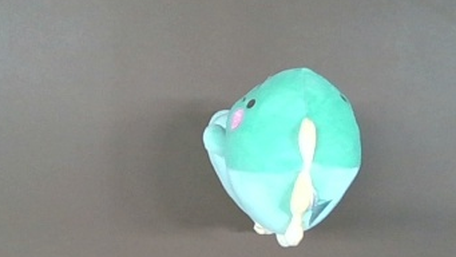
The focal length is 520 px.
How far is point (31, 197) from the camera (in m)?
0.56
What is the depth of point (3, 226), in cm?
56.1
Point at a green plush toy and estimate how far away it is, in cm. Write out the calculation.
Pixel: (284, 149)
Endpoints: (247, 93), (333, 207)
Size in the image = √((333 − 247)² + (207 − 93)²) = 143 px
True size ≈ 10.6 cm
Depth = focal length × true size ÷ size in the image = 520 × 10.6 ÷ 143 = 38.5 cm
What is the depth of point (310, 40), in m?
0.53
